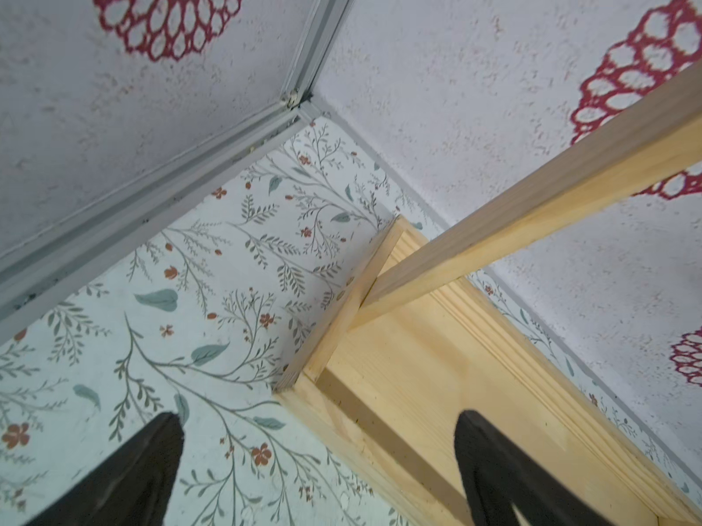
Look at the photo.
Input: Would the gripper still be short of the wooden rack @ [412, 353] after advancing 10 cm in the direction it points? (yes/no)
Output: yes
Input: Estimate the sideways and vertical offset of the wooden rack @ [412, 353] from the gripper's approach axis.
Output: right 10.0 cm, down 15.5 cm
